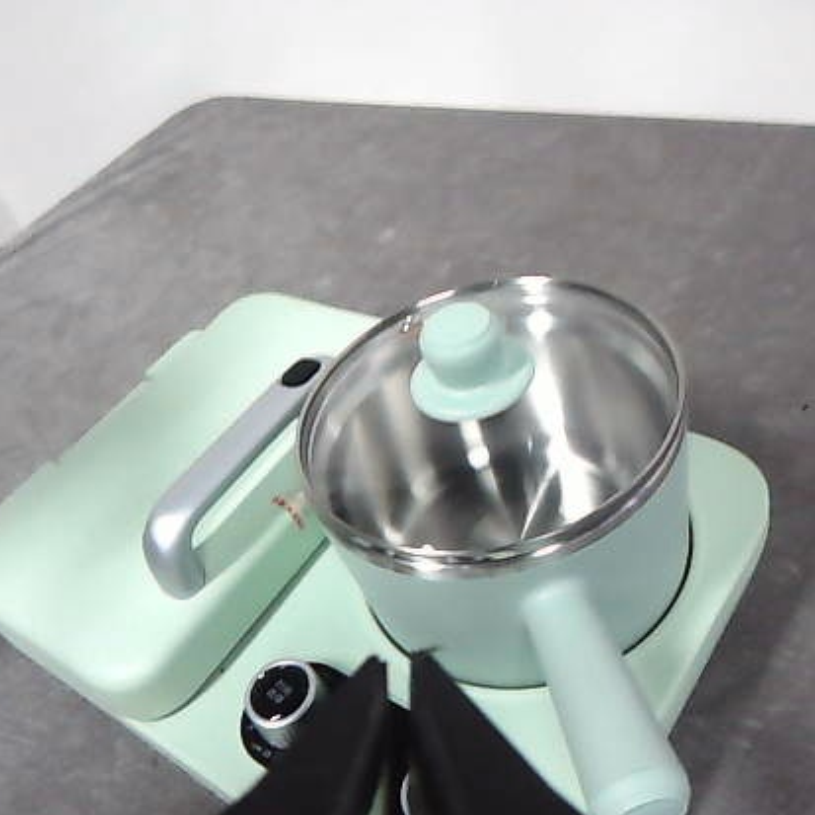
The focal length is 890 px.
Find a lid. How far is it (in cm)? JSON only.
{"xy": [504, 419], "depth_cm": 34.1}
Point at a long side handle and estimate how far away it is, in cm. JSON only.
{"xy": [170, 551], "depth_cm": 39.6}
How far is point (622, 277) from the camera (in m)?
0.618
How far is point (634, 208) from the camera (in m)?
0.668
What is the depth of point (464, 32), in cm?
80.9
